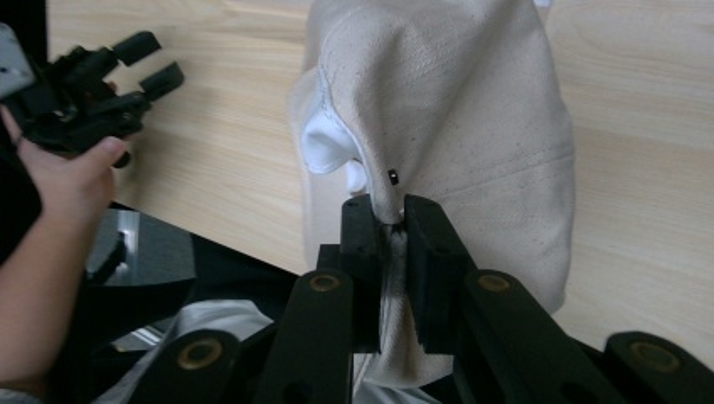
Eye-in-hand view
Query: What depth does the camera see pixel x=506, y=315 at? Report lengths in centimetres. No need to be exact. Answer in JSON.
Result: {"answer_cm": 6}
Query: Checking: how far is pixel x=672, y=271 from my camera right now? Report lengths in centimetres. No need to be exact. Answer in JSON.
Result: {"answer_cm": 25}
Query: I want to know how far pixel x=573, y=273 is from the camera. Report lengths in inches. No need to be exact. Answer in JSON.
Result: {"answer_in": 11}
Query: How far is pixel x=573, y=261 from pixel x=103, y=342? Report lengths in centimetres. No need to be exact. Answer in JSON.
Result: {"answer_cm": 64}
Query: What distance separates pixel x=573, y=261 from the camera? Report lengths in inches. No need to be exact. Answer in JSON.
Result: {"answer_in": 11}
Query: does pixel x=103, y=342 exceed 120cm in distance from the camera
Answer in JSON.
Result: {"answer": false}
